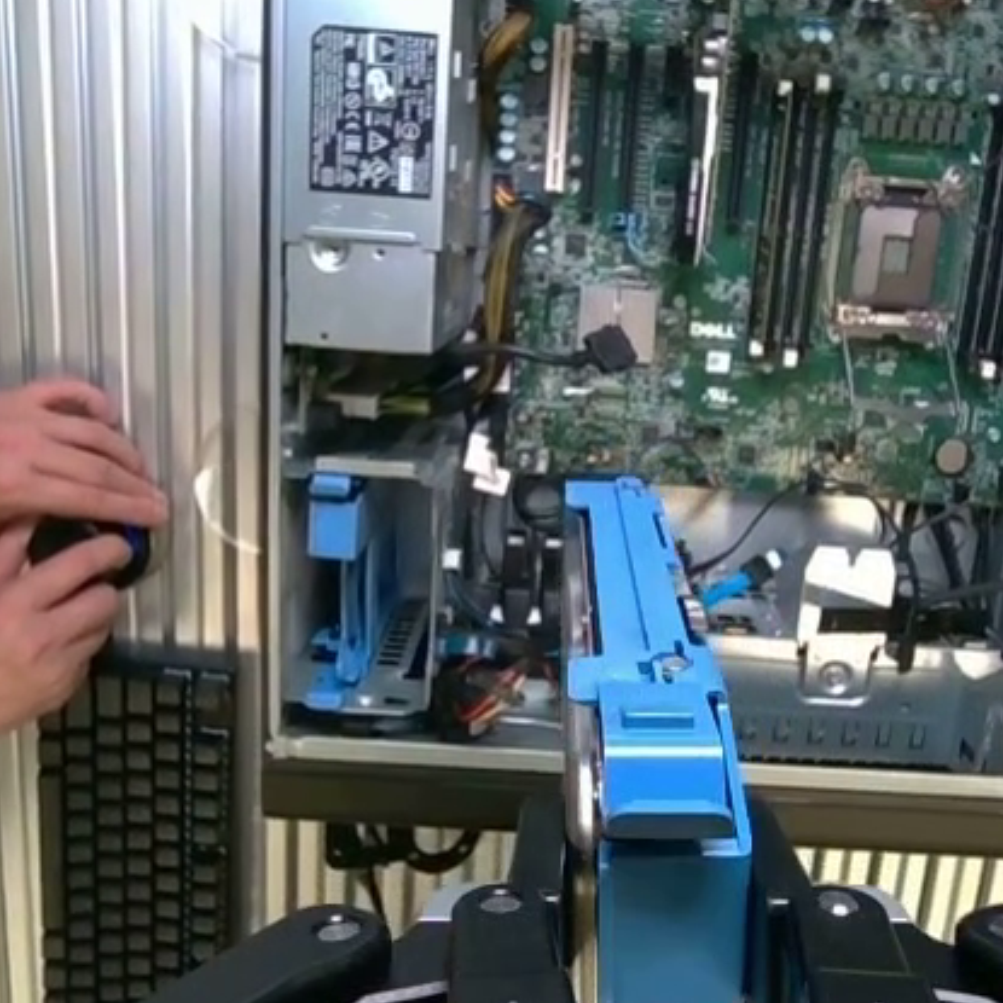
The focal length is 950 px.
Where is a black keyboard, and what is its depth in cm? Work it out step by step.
Pixel: (138, 750)
Edge pixels: (42, 848), (230, 848)
Size in the image = 230 − 42 = 188 px
Actual size ≈ 12.2 cm
Distance = focal length × actual size / size in the image = 950 × 12.2 / 188 = 61.6 cm
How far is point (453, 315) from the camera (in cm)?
46.0
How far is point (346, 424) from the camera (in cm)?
48.2
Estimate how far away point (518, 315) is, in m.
0.553
